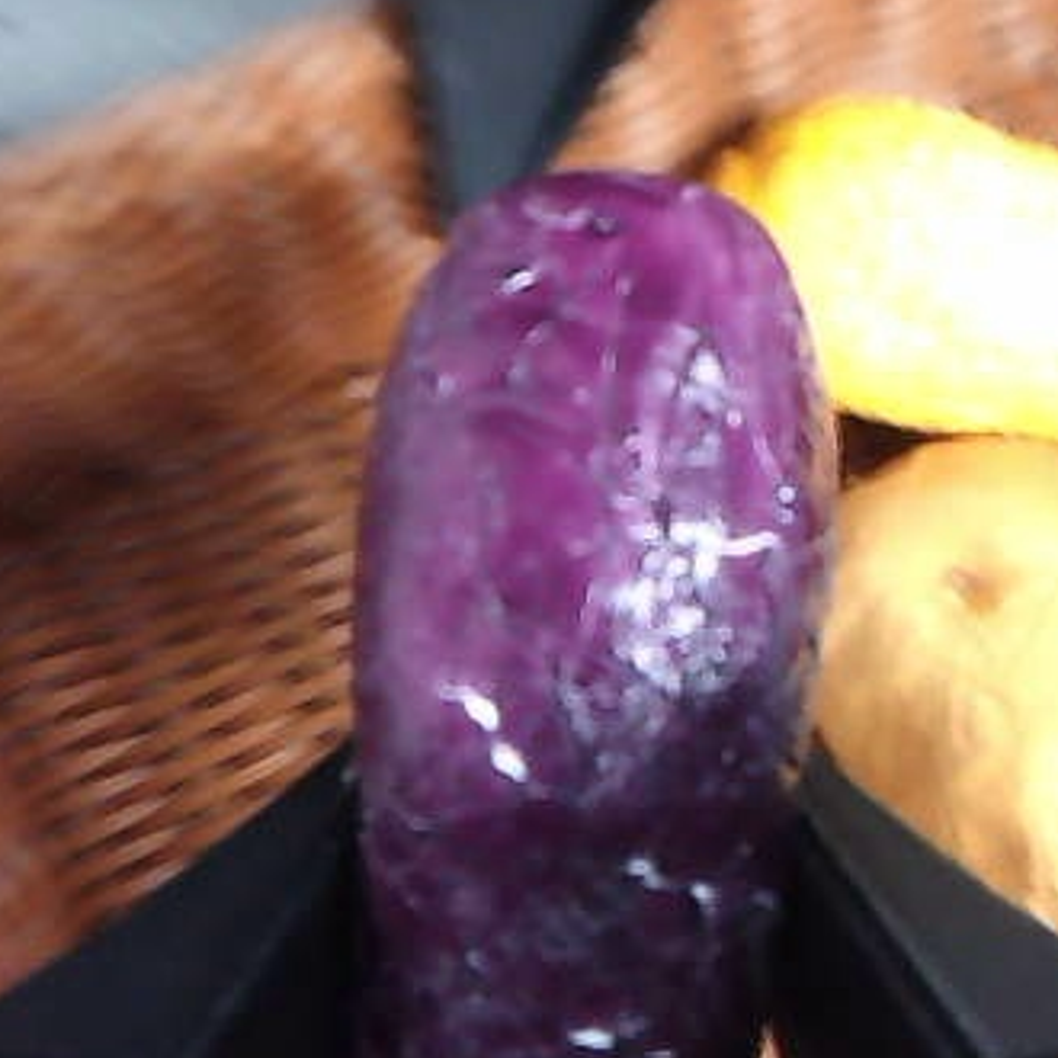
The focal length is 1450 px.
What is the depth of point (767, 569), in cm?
9.5
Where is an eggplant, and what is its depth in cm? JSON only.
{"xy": [588, 671], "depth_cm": 9.1}
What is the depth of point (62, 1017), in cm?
8.2
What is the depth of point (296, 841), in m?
0.105
